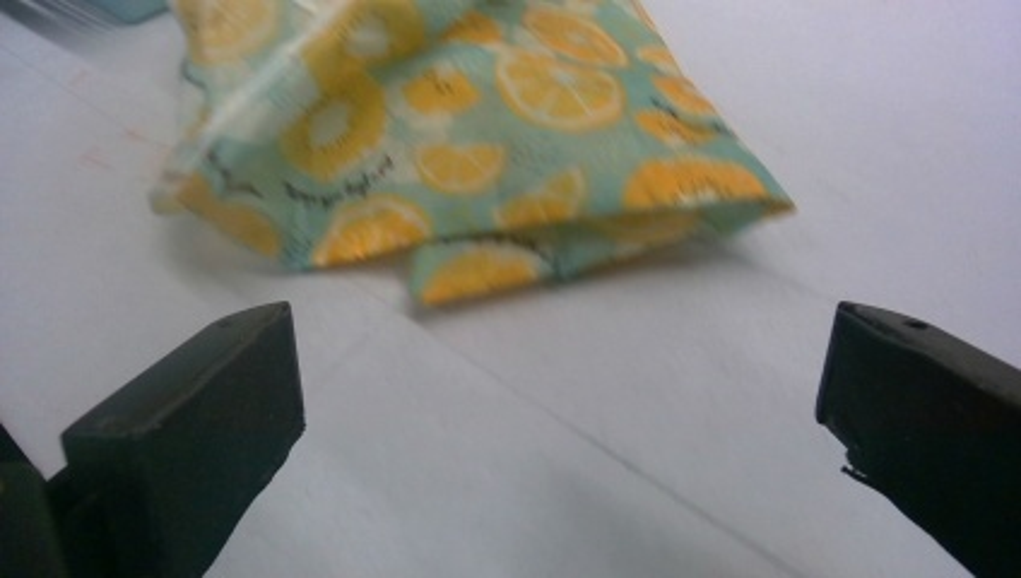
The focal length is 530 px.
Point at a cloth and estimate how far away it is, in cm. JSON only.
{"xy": [482, 133], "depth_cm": 19.3}
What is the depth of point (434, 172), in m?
0.193
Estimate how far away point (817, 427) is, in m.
0.160
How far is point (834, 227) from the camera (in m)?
0.208
